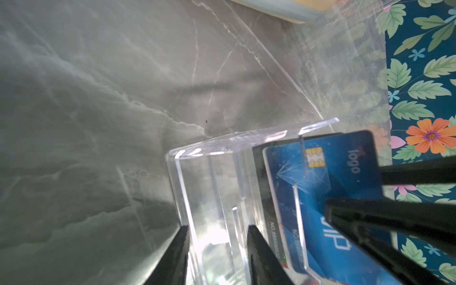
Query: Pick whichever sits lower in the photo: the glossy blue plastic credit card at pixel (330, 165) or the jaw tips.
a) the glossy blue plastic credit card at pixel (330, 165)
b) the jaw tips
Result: b
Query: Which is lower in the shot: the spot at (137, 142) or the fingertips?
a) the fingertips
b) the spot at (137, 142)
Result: a
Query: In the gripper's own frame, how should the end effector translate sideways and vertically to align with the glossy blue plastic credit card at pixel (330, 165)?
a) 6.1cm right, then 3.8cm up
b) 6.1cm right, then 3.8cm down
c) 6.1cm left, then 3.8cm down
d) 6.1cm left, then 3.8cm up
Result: a
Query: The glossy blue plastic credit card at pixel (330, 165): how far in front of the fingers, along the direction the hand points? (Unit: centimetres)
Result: 1.1cm
